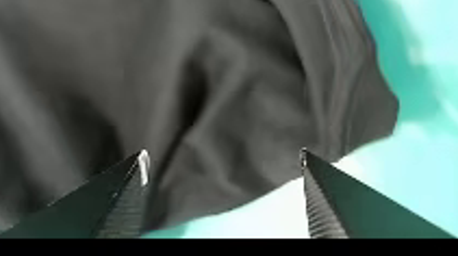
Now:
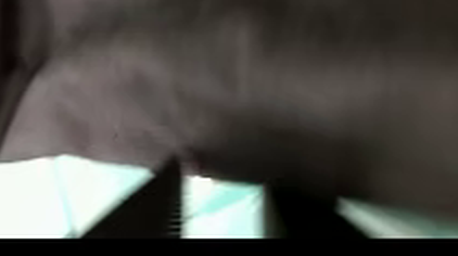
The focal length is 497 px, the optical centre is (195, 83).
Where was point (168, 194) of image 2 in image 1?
on the gripper
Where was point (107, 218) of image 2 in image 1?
on the gripper
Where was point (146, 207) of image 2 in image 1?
on the gripper
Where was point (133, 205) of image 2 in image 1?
on the gripper
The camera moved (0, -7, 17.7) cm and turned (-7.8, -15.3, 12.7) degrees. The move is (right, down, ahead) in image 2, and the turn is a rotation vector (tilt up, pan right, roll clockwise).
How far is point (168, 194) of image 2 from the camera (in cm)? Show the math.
Match in image 1: it moves with the camera, so can't triangulate
Estimated depth ~ 12.8 cm
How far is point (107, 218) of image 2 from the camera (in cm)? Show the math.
Match in image 1: it moves with the camera, so can't triangulate
Estimated depth ~ 11.5 cm
